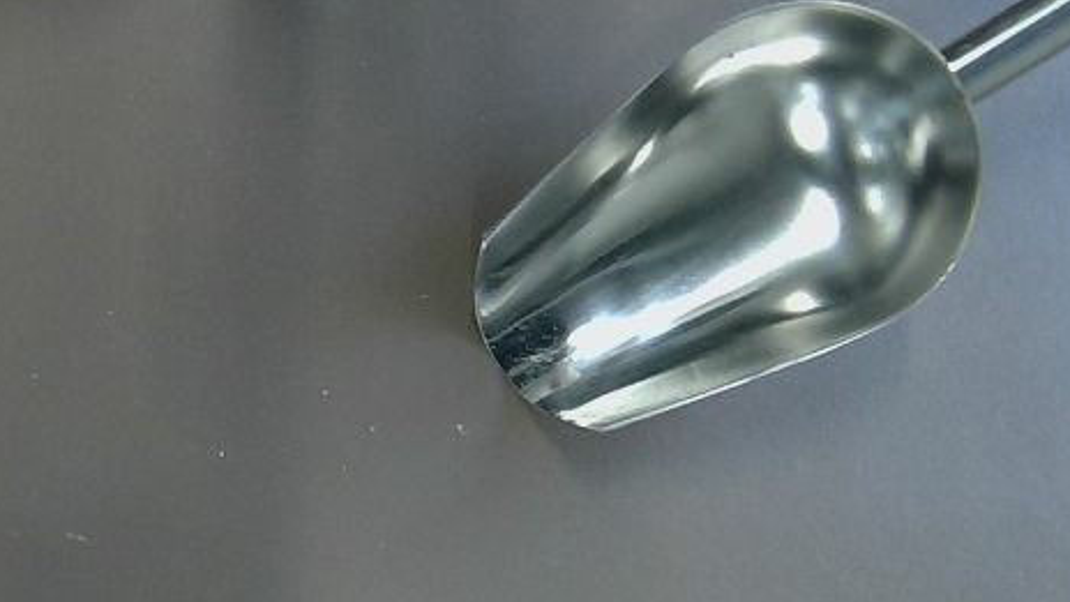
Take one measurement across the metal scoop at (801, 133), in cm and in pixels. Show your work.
Real size ≈ 9.6 cm
Edges: (729, 24), (915, 303)
Apparent size = sqrt((915 - 729)^2 + (303 - 24)^2) = 335 px
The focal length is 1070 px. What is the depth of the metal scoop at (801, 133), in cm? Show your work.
Depth = focal length * real size / apparent size = 1070 * 9.6 / 335 = 30.7 cm
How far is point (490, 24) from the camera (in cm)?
34.3
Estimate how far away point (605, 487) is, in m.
0.33
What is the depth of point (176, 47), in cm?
34.1
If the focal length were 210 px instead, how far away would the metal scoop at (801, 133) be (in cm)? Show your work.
Depth = focal length * real size / apparent size = 210 * 9.6 / 335 = 6.0 cm
